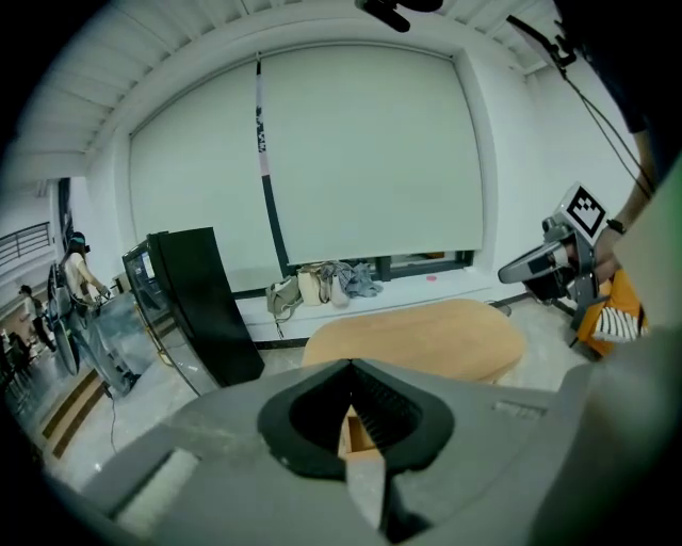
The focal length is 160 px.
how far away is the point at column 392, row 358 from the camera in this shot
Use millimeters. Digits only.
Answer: 529
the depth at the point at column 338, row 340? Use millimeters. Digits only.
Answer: 662
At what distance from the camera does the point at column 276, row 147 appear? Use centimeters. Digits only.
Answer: 91.9
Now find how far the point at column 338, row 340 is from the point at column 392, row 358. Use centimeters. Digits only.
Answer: 24.2
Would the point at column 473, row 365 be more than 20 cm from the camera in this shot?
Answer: yes
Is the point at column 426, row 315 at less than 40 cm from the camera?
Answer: no
